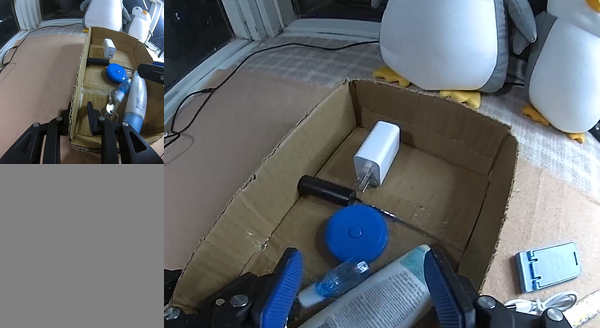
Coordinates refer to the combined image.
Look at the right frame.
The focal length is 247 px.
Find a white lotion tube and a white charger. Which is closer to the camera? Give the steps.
White lotion tube: at (361, 327), depth ~ 13.6 cm
White charger: at (377, 155), depth ~ 19.6 cm
Depths: 13.6 < 19.6
Closer: white lotion tube
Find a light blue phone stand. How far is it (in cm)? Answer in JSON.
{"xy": [548, 265], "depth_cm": 16.5}
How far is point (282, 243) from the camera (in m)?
0.204
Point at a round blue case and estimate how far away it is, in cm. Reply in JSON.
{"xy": [357, 233], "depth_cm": 18.9}
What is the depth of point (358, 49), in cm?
38.4
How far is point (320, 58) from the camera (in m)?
0.379
